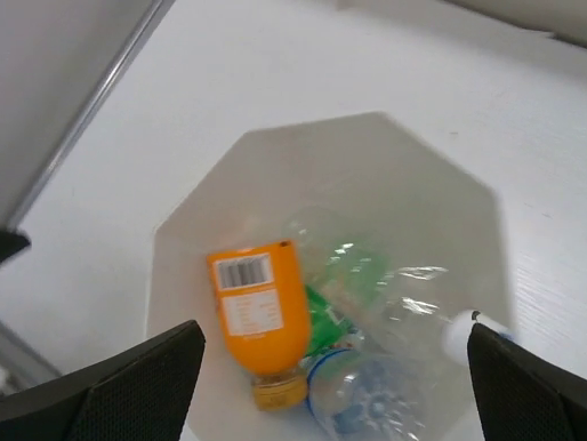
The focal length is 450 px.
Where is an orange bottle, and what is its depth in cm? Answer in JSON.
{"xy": [257, 280], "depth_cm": 29.0}
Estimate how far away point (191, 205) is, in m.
0.279
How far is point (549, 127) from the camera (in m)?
0.526
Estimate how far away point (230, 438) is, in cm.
26.3
